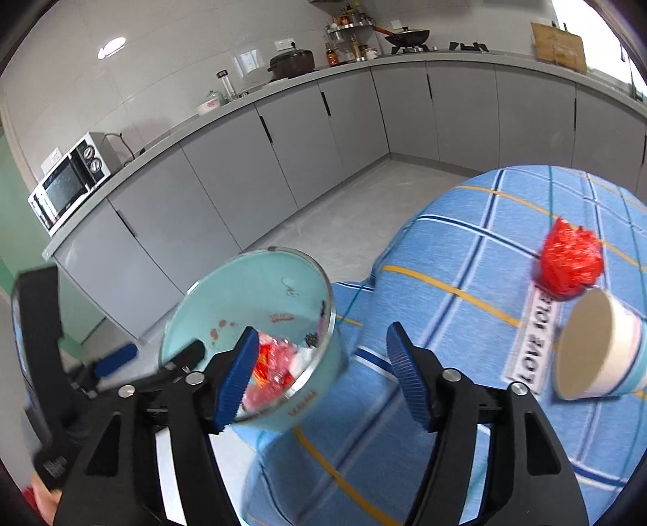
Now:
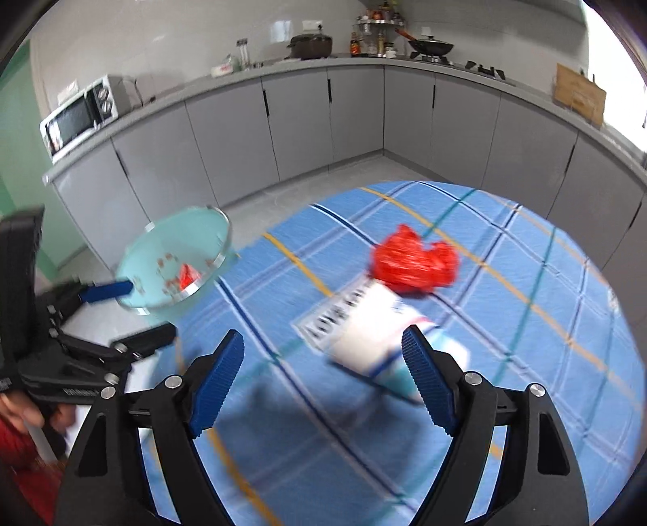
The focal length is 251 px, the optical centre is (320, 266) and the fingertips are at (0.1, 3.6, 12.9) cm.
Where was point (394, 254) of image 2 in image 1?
[569, 253]
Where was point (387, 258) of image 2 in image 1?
[567, 260]
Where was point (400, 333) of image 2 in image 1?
[637, 334]
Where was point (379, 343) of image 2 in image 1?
[628, 354]
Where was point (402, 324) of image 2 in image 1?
[633, 324]
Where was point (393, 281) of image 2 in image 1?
[574, 284]
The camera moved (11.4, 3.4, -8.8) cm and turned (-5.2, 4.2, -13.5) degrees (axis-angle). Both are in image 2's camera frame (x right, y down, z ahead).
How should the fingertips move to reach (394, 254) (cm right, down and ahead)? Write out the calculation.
Same point in image 1: (569, 253)
Lens distortion: too large to triangulate
Estimated depth ≈ 22.1 cm
Right of the camera ≈ 6.7 cm
Down from the camera ≈ -1.0 cm
From the fingertips = (right, down, depth) − fingertips = (6.7, -1.0, 22.1) − (0.1, 3.6, 12.9) = (6.6, -4.6, 9.2) cm
Between the fingers? no
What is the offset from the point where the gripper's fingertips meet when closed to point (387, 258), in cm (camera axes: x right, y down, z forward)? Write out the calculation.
Same point in image 1: (567, 260)
Lens distortion: too large to triangulate
Estimated depth ≈ 22.2 cm
Right of the camera ≈ 6.1 cm
Down from the camera ≈ -0.7 cm
From the fingertips = (right, down, depth) − fingertips = (6.1, -0.7, 22.2) − (0.1, 3.6, 12.9) = (6.0, -4.3, 9.3) cm
Between the fingers? no
